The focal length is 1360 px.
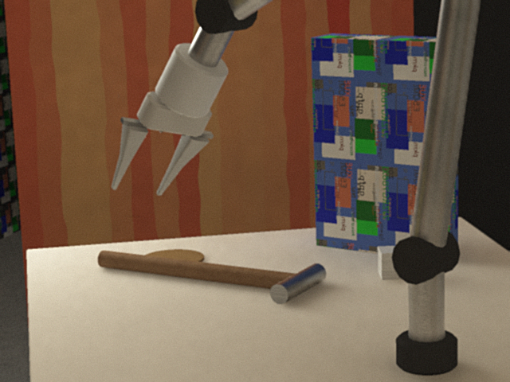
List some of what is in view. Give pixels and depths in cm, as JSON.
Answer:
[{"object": "box", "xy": [369, 137], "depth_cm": 195.4}]

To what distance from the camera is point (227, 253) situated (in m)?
2.018

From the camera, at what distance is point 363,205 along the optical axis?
1.983 metres

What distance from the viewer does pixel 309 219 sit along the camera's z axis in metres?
2.462

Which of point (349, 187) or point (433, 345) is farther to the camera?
point (349, 187)

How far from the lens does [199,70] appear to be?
5.391ft

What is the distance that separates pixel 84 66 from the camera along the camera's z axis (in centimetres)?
233.7

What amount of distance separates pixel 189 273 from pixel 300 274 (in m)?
0.169

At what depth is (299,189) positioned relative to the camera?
8.029 feet

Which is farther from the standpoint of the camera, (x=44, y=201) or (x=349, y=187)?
(x=44, y=201)

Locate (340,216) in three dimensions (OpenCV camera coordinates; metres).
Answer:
(0.127, 0.038, 2.009)

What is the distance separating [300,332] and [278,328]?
31 mm

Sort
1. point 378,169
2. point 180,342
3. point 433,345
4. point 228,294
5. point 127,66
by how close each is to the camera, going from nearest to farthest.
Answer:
point 433,345 < point 180,342 < point 228,294 < point 378,169 < point 127,66

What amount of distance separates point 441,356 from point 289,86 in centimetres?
100.6

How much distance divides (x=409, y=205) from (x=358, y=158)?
0.104 meters

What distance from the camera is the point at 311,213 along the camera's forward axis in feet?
8.074

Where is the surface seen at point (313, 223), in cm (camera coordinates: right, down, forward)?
(10.6, 5.9, 246.5)

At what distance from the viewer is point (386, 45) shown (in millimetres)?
1909
